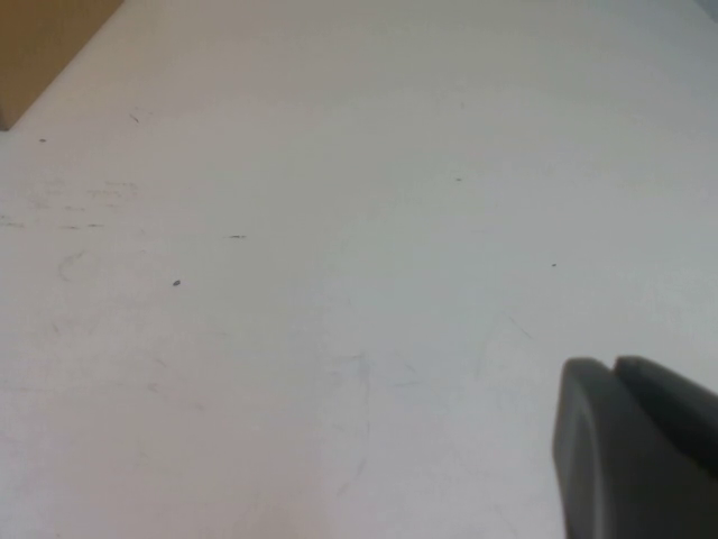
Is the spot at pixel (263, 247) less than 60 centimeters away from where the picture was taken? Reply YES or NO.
YES.
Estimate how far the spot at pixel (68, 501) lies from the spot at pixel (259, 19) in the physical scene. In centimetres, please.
Around 49.9 centimeters.
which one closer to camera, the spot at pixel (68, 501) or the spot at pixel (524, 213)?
The spot at pixel (68, 501).
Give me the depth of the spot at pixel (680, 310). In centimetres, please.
Around 33.7 centimeters.
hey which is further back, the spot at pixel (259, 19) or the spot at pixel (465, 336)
The spot at pixel (259, 19).
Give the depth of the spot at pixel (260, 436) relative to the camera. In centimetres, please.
Around 27.7 centimeters.
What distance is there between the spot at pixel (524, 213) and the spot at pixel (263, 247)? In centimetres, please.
Around 15.4 centimeters.
